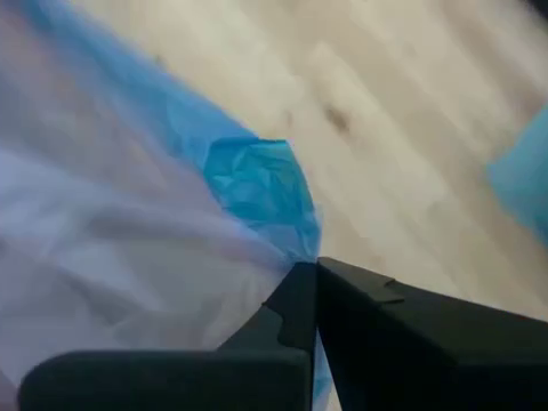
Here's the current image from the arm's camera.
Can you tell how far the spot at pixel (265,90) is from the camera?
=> Approximately 0.338 m
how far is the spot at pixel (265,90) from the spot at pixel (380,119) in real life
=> Approximately 0.108 m
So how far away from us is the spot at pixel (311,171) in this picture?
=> Approximately 0.323 m
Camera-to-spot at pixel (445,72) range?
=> Approximately 0.343 m
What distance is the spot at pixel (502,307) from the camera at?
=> Approximately 0.302 m
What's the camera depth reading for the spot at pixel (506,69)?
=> Approximately 0.344 m
